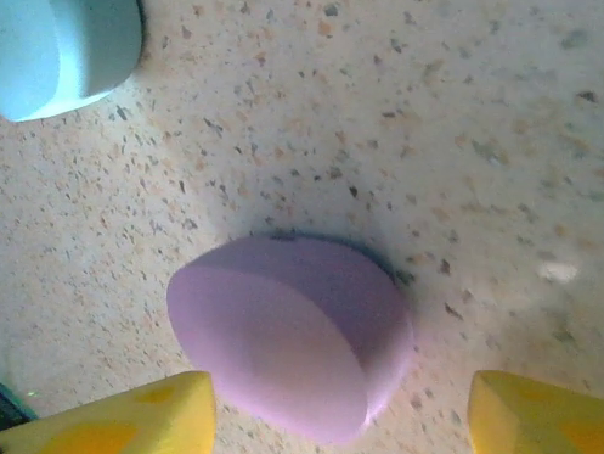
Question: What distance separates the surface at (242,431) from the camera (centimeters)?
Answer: 17.6 centimeters

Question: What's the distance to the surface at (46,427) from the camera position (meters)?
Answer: 0.072 meters

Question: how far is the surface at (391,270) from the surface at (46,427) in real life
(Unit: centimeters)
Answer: 6.7 centimeters

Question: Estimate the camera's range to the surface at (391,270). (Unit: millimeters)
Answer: 102 millimeters

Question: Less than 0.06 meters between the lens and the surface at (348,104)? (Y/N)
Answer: N

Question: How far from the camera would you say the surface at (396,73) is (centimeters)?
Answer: 8.3 centimeters

